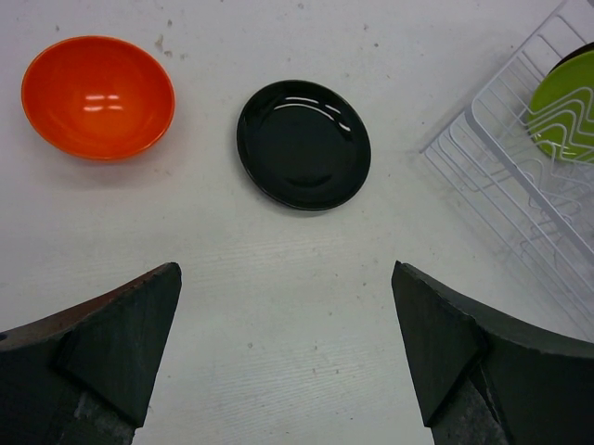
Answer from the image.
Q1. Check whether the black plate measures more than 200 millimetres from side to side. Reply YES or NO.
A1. NO

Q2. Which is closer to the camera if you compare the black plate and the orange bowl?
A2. the orange bowl

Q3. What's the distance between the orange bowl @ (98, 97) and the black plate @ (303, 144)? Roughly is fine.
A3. 201 millimetres

